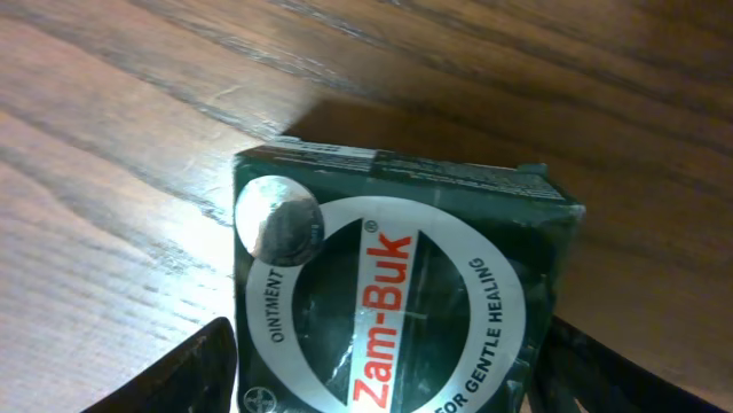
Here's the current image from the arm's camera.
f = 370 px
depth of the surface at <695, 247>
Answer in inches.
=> 3.3in
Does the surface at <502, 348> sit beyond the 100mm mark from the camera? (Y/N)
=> N
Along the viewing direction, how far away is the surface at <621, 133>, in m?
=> 0.079m
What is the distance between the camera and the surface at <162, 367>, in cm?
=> 7.0cm
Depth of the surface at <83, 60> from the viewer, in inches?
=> 3.5in
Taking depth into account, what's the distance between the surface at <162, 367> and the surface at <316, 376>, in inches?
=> 1.2in
